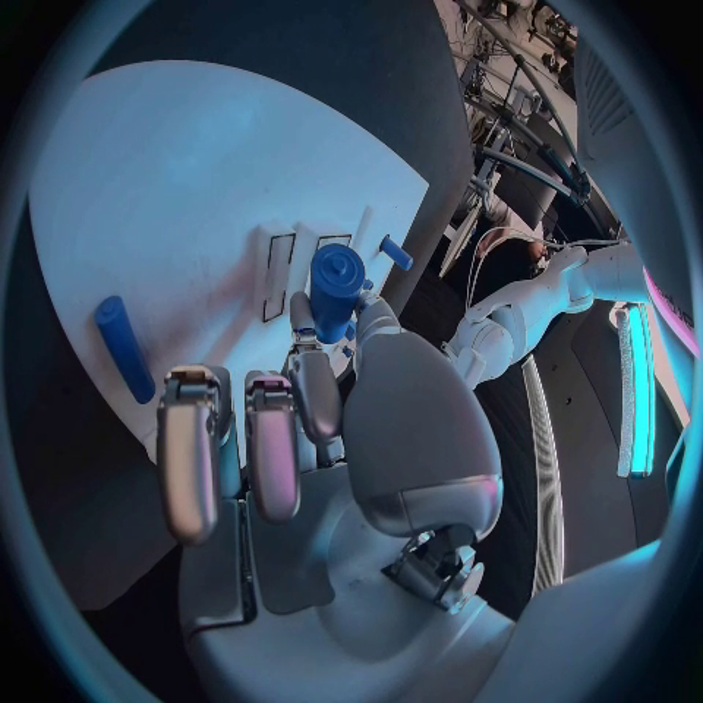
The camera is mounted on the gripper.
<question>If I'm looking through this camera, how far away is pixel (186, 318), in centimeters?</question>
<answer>9.4cm.</answer>
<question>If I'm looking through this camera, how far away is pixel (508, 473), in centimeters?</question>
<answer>120.8cm.</answer>
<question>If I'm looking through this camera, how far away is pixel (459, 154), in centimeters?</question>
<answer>27.9cm.</answer>
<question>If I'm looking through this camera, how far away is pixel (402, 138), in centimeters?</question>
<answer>15.0cm.</answer>
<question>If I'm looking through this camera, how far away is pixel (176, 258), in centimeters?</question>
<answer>7.2cm.</answer>
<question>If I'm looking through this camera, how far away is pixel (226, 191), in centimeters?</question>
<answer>7.5cm.</answer>
